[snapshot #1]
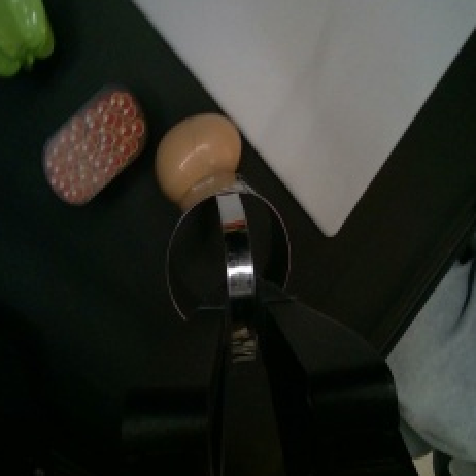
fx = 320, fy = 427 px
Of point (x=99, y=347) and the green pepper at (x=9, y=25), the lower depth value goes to the green pepper at (x=9, y=25).
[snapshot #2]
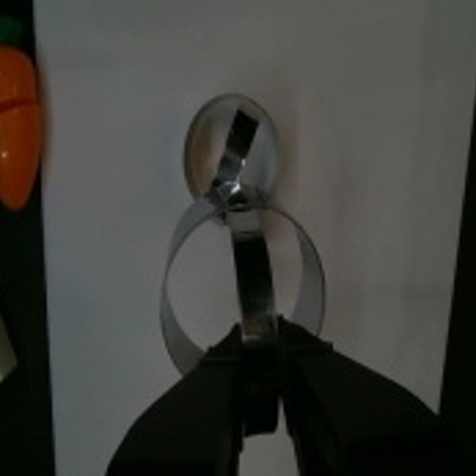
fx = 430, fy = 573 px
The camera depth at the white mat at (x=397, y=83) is 26.9 cm.
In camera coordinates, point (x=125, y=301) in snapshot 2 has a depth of 29.6 cm.
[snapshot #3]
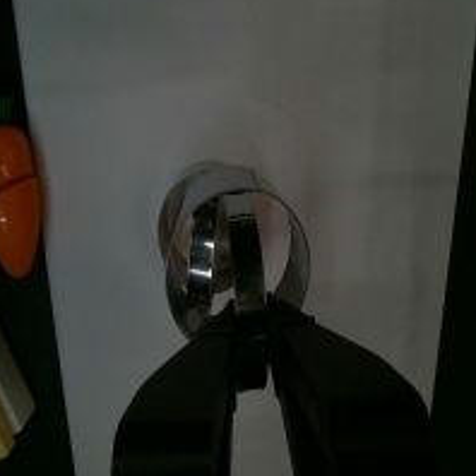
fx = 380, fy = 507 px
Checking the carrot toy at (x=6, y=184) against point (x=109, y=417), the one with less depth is the carrot toy at (x=6, y=184).
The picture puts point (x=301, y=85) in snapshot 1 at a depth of 24.9 cm.
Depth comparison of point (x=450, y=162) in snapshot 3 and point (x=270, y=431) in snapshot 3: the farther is point (x=270, y=431) in snapshot 3.
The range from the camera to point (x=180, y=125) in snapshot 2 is 27.7 cm.
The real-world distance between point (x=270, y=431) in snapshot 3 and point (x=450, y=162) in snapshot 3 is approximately 19.3 cm.
